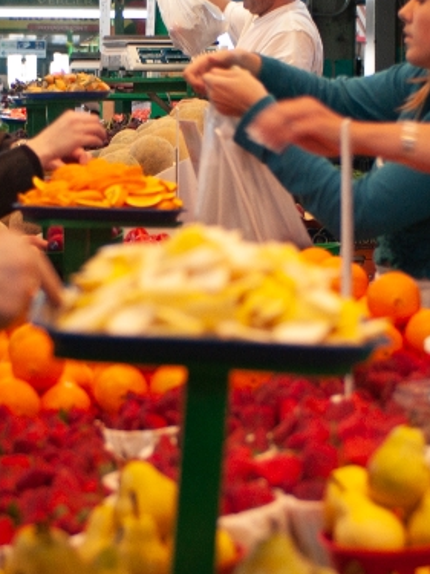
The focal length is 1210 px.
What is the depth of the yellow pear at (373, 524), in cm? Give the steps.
Edge pixels: (331, 531), (405, 531)
Physical size ≈ 8.4 cm
Apparent size = 405 - 331 = 74 px
Distance = focal length × physical size / apparent size = 1210 × 8.4 / 74 = 137.4 cm
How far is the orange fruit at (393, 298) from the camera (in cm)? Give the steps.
Edge pixels: (396, 271), (396, 326)
Physical size ≈ 12.0 cm
Apparent size = 326 - 271 = 55 px
Distance = focal length × physical size / apparent size = 1210 × 12.0 / 55 = 264.0 cm
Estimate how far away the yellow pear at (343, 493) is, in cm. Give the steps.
Edge pixels: (333, 470), (333, 531)
Physical size ≈ 7.4 cm
Apparent size = 531 - 470 = 61 px
Distance = focal length × physical size / apparent size = 1210 × 7.4 / 61 = 146.8 cm
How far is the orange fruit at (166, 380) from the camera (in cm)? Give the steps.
Edge pixels: (149, 386), (185, 370)
Physical size ≈ 7.7 cm
Apparent size = √((185 - 149)² + (386 - 370)²) = 39 px
Distance = focal length × physical size / apparent size = 1210 × 7.7 / 39 = 238.9 cm
